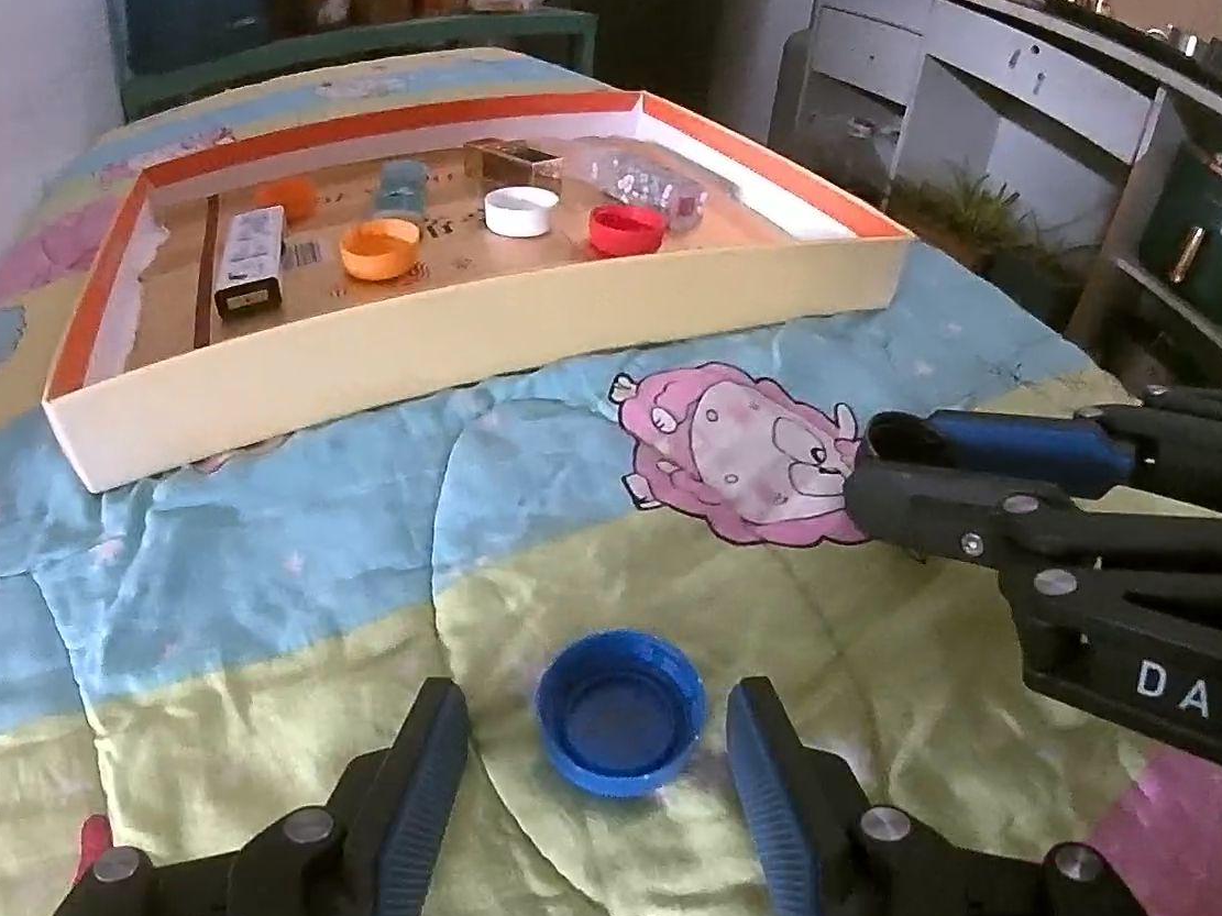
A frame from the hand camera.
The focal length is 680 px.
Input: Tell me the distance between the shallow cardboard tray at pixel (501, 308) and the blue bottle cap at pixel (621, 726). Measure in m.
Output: approx. 0.114m
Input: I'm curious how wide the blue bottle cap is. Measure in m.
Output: approx. 0.030m
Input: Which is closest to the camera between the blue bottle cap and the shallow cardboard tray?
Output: the blue bottle cap
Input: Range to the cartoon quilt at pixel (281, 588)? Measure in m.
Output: approx. 0.139m
